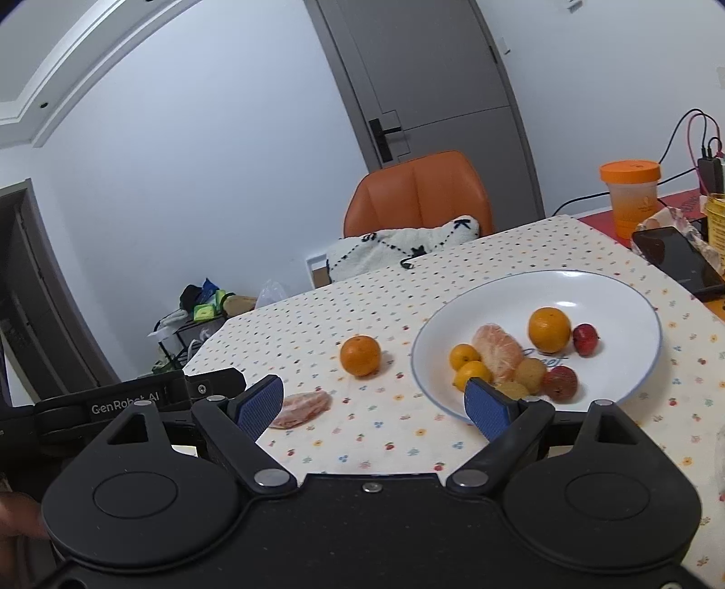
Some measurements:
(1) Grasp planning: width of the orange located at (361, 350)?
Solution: 4.0 centimeters
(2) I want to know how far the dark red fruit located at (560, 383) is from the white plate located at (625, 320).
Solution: 9.5 centimeters
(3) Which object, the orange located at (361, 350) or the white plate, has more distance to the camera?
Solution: the orange
